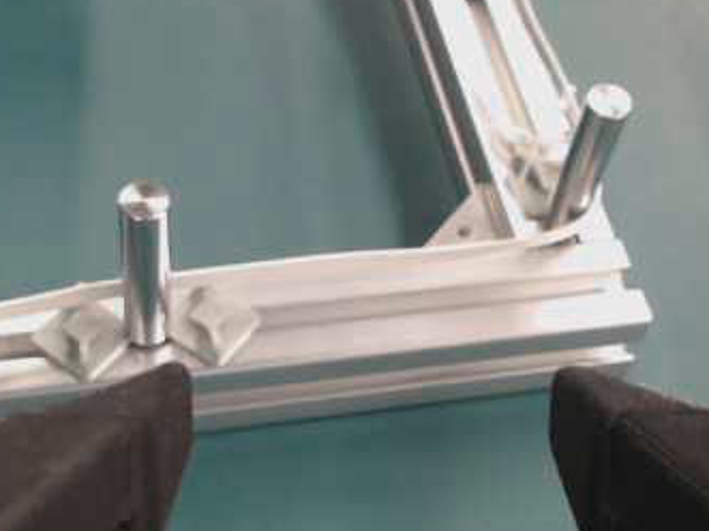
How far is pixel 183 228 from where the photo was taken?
16.50 inches

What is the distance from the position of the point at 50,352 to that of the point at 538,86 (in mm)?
179

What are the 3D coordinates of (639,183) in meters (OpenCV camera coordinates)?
(0.094, -0.027, 0.453)

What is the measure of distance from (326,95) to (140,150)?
0.067 meters

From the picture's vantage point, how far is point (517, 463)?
14.97 inches

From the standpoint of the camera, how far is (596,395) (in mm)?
147

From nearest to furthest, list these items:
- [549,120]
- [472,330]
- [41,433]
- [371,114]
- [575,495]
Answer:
1. [41,433]
2. [575,495]
3. [472,330]
4. [549,120]
5. [371,114]

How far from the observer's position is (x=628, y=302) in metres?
0.385

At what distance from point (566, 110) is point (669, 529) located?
32.5cm

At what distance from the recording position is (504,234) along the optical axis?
0.399 m

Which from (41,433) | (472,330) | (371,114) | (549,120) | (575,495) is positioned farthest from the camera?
(371,114)

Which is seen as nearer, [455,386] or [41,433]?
[41,433]

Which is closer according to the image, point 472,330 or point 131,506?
point 131,506

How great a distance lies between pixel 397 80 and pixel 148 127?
8.8 centimetres

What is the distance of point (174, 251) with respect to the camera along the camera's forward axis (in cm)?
41.3

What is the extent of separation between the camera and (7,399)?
1.129 ft

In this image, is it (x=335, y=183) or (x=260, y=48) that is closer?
(x=335, y=183)

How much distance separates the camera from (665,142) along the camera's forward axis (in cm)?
46.7

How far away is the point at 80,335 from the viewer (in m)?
0.350

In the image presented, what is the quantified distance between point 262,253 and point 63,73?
99 mm

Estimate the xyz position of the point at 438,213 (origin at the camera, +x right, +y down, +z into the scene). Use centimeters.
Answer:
(2.6, -1.7, 43.5)

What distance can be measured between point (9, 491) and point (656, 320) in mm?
334

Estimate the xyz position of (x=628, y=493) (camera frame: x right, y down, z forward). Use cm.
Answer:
(2.7, 2.3, 13.4)
